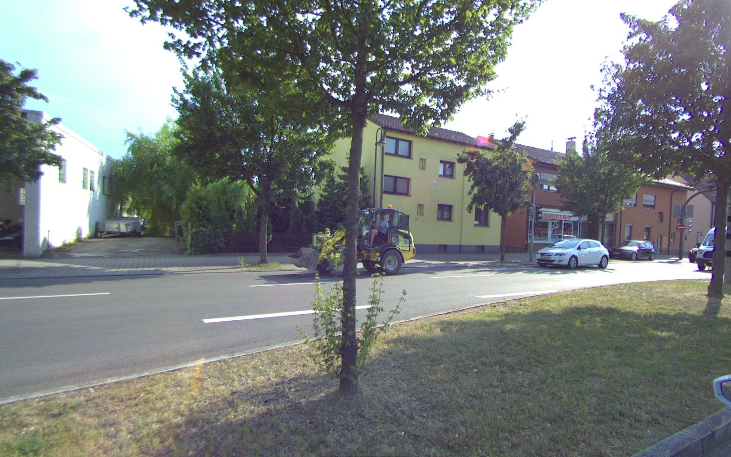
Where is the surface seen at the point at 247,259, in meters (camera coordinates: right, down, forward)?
(-5.06, 1.11, 15.66)

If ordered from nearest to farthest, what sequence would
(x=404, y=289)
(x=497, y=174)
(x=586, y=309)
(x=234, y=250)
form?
(x=586, y=309), (x=404, y=289), (x=234, y=250), (x=497, y=174)

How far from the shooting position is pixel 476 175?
19216mm

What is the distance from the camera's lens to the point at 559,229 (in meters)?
38.7

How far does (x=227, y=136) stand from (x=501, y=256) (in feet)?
55.5

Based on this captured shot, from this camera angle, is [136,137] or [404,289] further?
[136,137]

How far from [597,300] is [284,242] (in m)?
14.8

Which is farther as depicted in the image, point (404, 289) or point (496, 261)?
point (496, 261)

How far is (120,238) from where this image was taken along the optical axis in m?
19.7

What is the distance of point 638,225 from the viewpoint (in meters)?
37.4

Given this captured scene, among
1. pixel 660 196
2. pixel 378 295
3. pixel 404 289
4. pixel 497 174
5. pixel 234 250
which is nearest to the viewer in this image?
pixel 378 295

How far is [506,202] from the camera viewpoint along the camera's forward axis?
20.9 metres

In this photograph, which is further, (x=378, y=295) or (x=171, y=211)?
(x=171, y=211)

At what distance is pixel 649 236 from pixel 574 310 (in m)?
40.2

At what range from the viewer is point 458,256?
70.5 feet

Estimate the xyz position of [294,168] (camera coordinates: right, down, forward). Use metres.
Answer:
(-2.92, -2.39, 14.84)

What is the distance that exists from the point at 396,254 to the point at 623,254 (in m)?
23.3

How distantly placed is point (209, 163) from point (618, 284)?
14.3m

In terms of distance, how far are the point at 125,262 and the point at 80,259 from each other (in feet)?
5.64

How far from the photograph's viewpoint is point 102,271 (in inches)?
443

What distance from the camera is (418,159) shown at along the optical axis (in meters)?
23.6

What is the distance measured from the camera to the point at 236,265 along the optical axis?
534 inches

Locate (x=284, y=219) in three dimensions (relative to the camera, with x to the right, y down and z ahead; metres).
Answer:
(-5.31, -0.71, 23.89)
